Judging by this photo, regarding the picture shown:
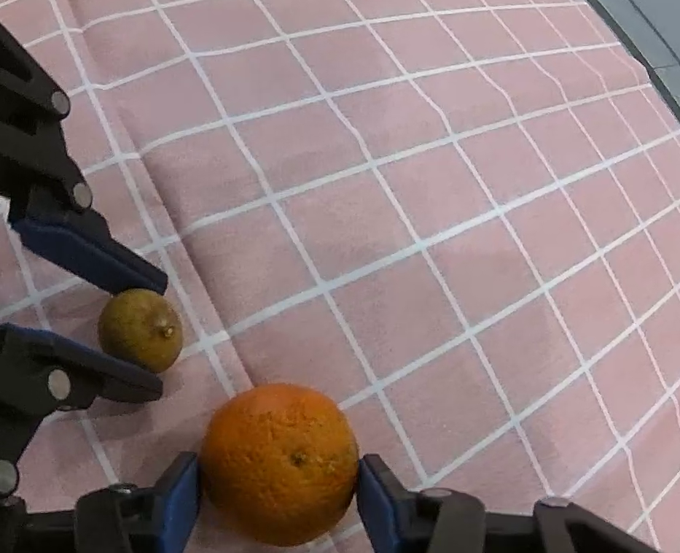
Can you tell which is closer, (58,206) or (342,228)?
(58,206)

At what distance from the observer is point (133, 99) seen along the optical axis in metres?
0.199

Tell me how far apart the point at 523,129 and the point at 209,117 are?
5.89 inches

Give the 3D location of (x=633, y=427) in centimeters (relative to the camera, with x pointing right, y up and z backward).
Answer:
(13.3, -6.3, -21.4)

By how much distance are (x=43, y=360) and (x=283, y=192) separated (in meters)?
0.109

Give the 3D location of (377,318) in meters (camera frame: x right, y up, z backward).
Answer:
(0.013, -0.015, -0.194)

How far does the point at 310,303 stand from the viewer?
0.620 ft

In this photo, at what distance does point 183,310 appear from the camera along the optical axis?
17.5cm

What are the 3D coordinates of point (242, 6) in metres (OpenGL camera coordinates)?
(-0.042, 0.129, -0.234)

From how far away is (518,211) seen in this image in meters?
0.233

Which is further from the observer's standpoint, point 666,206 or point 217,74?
point 666,206

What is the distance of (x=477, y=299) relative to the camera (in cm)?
21.0

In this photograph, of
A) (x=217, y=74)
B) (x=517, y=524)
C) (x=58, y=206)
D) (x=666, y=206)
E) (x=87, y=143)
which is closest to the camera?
(x=517, y=524)

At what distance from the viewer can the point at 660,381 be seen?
22.8 centimetres

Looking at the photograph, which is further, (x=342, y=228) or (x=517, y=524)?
(x=342, y=228)

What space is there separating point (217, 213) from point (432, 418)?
0.105 metres

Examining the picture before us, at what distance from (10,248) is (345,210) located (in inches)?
4.83

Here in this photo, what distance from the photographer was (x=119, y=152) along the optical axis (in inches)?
7.44

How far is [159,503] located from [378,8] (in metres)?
0.250

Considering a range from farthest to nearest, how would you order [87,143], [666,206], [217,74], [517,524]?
[666,206] > [217,74] > [87,143] > [517,524]

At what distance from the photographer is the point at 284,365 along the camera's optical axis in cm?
17.8

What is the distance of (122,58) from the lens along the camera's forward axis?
0.205 meters

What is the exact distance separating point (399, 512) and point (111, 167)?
0.506 feet
